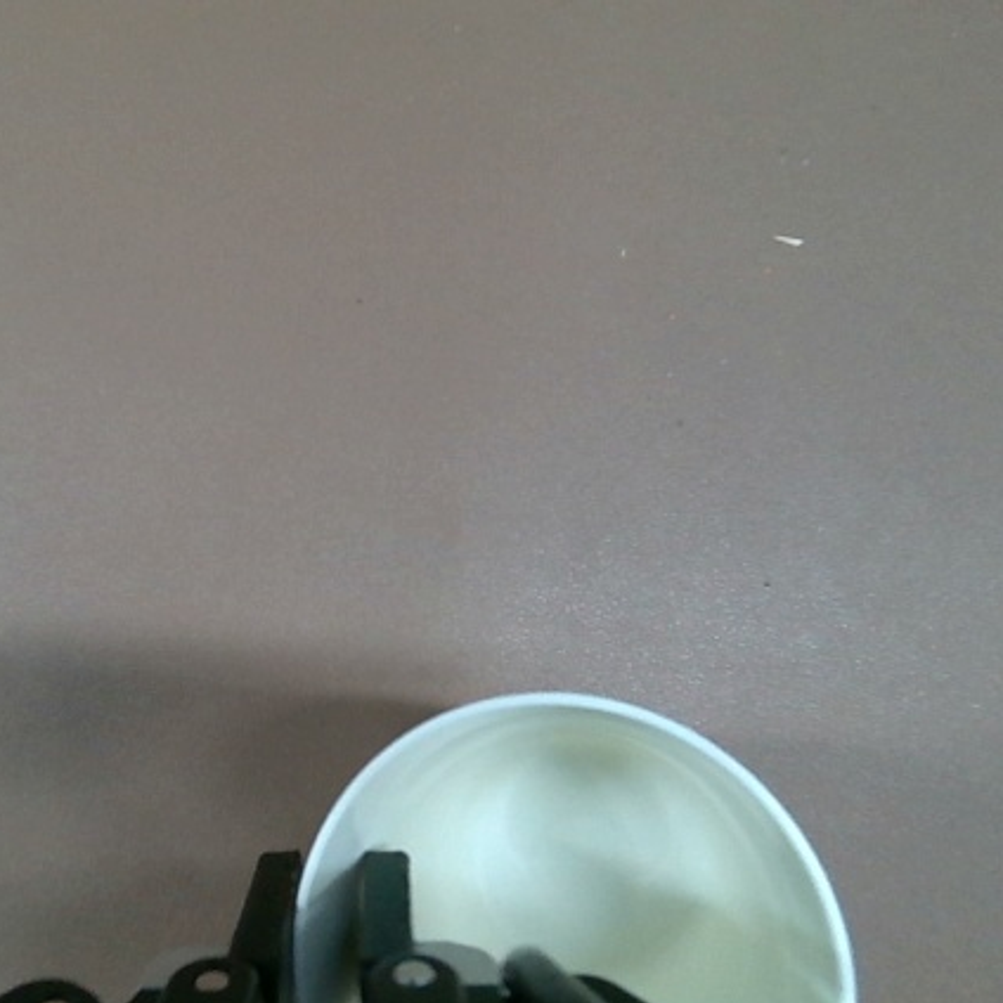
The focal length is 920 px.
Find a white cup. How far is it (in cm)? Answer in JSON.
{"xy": [578, 826], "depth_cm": 19.2}
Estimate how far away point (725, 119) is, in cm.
22.4
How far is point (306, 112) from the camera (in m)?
0.230
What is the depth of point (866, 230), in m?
0.219
